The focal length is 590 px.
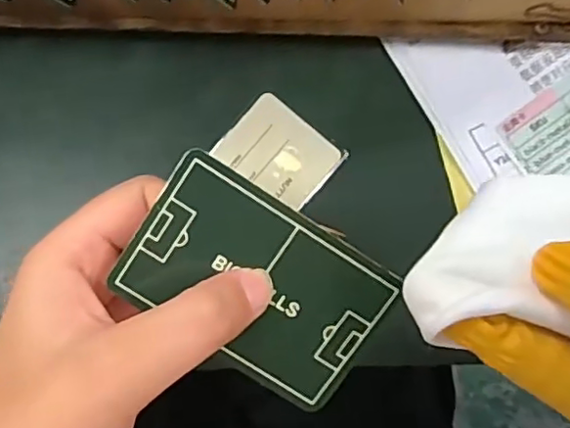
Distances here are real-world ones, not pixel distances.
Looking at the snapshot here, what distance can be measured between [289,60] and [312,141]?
4.5 centimetres

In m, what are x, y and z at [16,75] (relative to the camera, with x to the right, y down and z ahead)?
(-0.148, -0.077, 0.310)

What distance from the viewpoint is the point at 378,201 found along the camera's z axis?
0.34 metres

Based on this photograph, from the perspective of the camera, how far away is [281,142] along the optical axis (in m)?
0.33

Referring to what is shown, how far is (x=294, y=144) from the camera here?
0.33 metres

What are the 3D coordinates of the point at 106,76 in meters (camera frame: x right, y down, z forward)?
(-0.099, -0.076, 0.321)

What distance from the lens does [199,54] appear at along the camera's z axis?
32.8 cm

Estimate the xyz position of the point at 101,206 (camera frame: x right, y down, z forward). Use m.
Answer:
(-0.061, -0.003, 0.190)

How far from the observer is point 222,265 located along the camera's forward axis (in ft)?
0.63

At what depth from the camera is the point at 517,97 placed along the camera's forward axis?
0.35 m

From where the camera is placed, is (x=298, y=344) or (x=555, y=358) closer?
(x=555, y=358)

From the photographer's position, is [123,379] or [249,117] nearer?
[123,379]

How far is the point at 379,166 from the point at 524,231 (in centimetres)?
14.9

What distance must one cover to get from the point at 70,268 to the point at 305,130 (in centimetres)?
18.1

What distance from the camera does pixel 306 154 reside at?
331 millimetres

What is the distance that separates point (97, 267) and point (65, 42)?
7.08 inches

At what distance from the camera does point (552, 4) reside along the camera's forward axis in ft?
1.03

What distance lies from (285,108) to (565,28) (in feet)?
0.45

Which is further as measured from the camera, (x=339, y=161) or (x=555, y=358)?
(x=339, y=161)

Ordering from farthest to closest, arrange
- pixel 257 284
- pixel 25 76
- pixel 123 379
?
pixel 25 76
pixel 257 284
pixel 123 379

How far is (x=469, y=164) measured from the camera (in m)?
0.34

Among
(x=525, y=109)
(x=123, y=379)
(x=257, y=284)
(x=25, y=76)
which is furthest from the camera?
(x=525, y=109)
